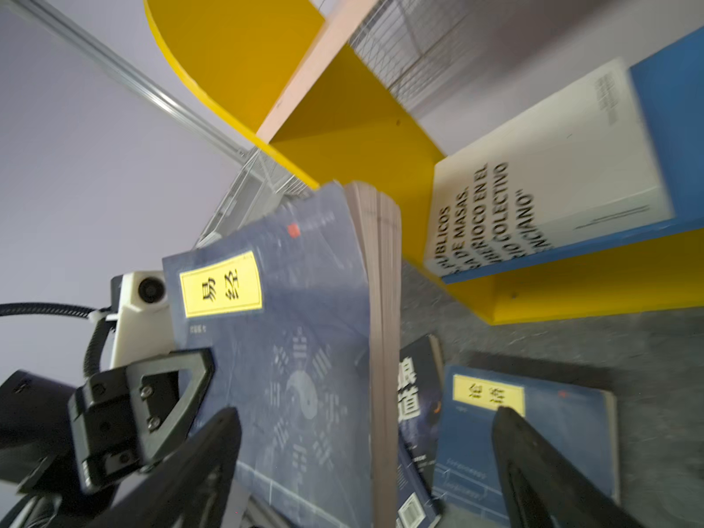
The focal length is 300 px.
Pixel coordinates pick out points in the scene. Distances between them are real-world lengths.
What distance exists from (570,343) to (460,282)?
15.4cm

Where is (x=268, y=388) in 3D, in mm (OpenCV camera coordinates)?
(-44, 61, 160)

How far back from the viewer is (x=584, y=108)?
0.27 metres

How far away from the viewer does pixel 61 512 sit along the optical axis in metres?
0.26

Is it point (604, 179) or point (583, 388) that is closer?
point (604, 179)

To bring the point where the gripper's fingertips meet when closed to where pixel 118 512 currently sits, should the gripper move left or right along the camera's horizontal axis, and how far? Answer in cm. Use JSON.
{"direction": "left", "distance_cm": 4.8}

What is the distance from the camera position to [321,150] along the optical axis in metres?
0.30

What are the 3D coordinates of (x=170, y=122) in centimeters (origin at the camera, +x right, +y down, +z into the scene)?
(-47.9, -35.1, 79.8)

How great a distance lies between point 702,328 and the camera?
0.28 metres

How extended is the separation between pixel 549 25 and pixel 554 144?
289 millimetres

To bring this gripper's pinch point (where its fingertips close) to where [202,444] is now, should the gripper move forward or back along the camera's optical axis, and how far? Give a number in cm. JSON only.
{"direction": "back", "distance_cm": 1.7}

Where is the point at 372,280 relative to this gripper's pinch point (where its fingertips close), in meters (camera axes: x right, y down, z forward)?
(0.005, -0.041, 0.020)

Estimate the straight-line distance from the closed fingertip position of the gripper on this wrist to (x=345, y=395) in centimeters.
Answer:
2.4

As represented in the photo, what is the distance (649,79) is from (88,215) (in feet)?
3.15

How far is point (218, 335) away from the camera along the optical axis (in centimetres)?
19.7

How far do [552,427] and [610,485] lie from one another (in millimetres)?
57

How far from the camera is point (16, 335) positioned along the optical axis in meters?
0.58

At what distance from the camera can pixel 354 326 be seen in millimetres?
119

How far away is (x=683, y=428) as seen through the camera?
261 millimetres

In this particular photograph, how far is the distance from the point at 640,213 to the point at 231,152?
2.961 ft

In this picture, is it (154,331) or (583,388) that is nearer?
(154,331)

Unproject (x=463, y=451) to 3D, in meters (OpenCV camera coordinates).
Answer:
(0.142, 0.222, 0.378)

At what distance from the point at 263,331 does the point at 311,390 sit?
46mm

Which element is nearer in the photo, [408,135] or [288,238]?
[288,238]

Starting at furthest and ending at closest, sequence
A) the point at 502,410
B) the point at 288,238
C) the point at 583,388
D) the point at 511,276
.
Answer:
the point at 511,276
the point at 583,388
the point at 288,238
the point at 502,410

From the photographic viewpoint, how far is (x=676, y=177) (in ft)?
0.74

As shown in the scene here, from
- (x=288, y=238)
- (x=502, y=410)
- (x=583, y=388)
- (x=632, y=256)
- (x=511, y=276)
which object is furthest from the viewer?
(x=511, y=276)
